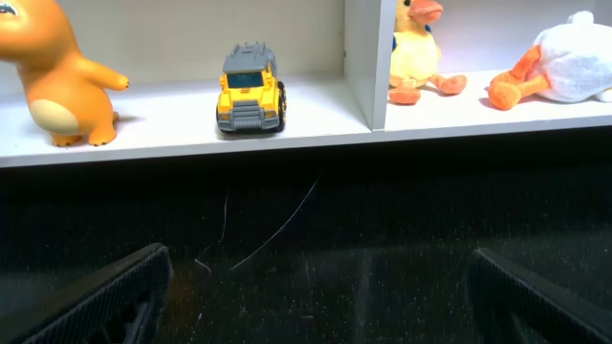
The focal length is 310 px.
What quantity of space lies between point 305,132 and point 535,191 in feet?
0.881

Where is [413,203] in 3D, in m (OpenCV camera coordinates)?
(0.126, 0.034, 0.341)

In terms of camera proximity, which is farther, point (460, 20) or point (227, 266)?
point (460, 20)

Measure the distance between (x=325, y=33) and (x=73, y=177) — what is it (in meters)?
0.403

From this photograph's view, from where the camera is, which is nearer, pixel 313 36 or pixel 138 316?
pixel 138 316

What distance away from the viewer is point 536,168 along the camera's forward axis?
1.248 ft

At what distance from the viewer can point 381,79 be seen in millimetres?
266

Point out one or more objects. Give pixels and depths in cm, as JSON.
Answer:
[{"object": "truck", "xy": [251, 88], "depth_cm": 27.8}]

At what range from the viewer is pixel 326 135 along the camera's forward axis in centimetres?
29.4

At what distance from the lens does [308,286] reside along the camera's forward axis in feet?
0.855

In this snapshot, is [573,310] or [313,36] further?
[313,36]

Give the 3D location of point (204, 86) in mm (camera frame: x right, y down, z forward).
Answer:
(-132, -120, 429)

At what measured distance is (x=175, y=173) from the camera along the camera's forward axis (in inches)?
16.63

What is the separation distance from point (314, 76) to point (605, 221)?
1.185 feet

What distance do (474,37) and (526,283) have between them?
16.46 inches

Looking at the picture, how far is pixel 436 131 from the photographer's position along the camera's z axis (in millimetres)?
299

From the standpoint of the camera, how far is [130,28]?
1.351ft

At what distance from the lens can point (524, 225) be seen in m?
0.303
